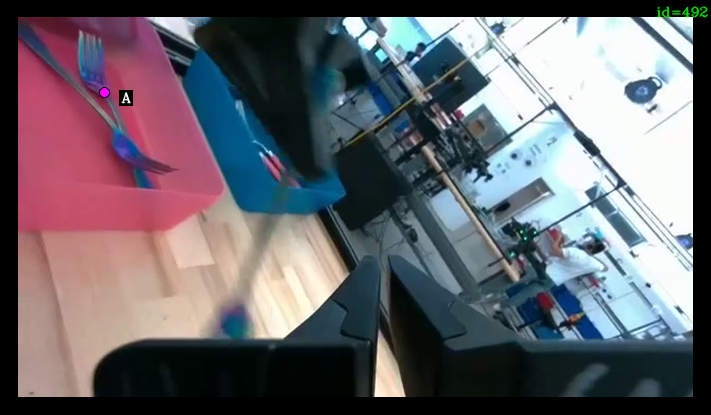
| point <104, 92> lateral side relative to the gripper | left |
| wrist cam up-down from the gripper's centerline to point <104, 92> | up 4.5 cm |
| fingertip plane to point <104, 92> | 27.7 cm |
